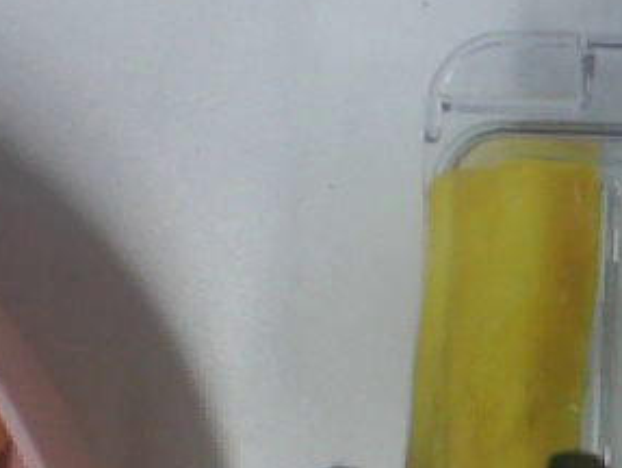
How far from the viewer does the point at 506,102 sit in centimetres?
18.4

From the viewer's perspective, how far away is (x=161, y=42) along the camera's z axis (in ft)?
0.64

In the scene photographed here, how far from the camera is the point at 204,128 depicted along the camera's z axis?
0.19 m

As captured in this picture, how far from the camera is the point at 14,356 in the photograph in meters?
0.18

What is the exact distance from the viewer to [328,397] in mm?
194

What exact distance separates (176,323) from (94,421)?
0.077ft

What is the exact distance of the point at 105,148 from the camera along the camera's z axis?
197 millimetres

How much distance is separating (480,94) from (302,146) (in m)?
0.03

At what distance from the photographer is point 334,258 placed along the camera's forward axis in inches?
7.53

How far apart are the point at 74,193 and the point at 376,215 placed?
0.05 meters

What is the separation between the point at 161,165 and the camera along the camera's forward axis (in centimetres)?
19.6

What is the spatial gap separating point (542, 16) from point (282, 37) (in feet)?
0.15

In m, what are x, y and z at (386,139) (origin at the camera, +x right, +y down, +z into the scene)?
(0.013, -0.016, 0.188)

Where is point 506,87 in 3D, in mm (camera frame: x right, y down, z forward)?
(33, -25, 183)
